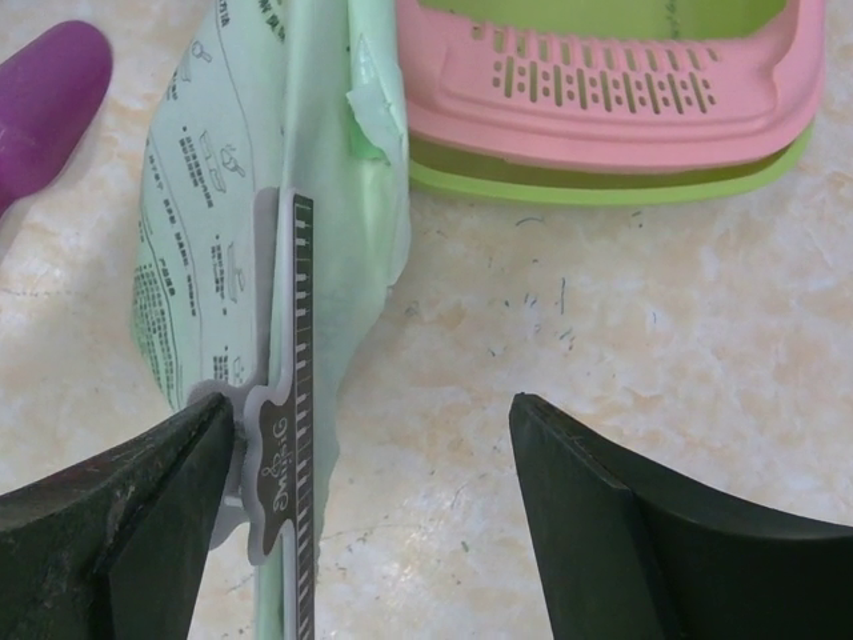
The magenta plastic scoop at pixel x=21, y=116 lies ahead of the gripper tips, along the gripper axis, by 0.218 metres.
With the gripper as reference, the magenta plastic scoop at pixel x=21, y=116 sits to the left.
